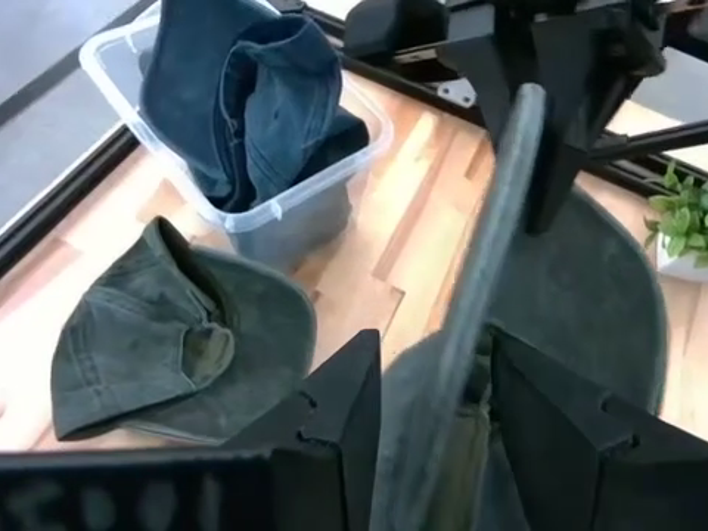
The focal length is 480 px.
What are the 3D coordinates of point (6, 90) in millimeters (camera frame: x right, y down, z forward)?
(-1250, -633, 1847)

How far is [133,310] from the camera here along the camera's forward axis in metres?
0.47

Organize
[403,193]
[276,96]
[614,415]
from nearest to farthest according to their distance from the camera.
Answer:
1. [614,415]
2. [276,96]
3. [403,193]

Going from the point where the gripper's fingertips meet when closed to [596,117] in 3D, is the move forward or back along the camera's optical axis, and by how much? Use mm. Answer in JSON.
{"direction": "forward", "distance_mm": 67}

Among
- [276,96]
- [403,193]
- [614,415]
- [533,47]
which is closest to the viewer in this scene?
[614,415]

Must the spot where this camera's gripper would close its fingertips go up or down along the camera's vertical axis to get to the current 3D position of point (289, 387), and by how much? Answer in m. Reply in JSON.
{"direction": "down", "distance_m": 0.093}

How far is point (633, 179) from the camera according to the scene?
59.8cm

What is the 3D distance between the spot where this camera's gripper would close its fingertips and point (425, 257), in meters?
0.44

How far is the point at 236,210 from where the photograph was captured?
46.5 centimetres

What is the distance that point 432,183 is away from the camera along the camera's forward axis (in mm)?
595

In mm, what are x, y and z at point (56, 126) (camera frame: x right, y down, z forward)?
(-1045, -493, 1787)

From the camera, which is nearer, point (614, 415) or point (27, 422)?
point (614, 415)

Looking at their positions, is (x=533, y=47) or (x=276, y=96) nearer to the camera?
(x=533, y=47)

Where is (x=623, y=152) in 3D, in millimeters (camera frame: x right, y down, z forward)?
(341, -143, 574)

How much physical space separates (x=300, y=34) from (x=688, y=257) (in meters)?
0.48

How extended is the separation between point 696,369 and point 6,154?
2.02 metres

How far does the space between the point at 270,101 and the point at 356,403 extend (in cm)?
39.4

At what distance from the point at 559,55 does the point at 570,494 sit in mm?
150

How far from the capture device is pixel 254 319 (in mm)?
467

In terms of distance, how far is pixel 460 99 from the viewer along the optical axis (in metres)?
0.65

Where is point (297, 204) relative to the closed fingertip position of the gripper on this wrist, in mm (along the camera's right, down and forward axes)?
(-68, -72, 305)

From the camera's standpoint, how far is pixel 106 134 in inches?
23.24

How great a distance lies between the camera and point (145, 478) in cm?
3.6

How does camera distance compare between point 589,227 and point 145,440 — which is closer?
point 589,227

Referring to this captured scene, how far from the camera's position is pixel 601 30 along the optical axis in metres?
0.15

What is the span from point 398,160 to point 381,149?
192 mm

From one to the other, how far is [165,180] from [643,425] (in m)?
0.58
